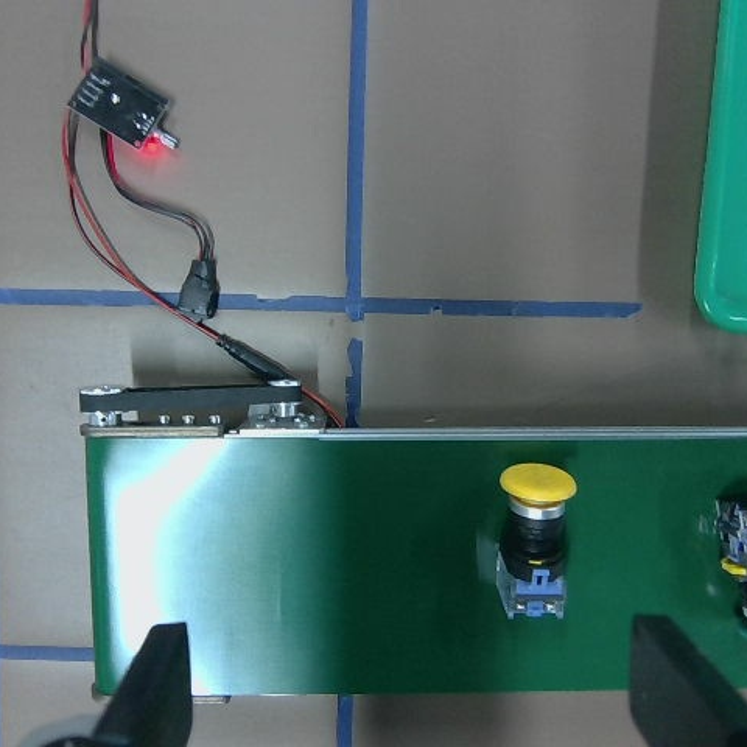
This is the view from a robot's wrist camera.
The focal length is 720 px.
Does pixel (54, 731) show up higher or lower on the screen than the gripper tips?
lower

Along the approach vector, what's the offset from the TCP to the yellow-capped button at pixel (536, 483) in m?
0.232 m

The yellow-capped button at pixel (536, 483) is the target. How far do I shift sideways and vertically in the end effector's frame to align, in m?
right: 0.088 m, down: 0.027 m

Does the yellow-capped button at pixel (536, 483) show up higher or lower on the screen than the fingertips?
higher

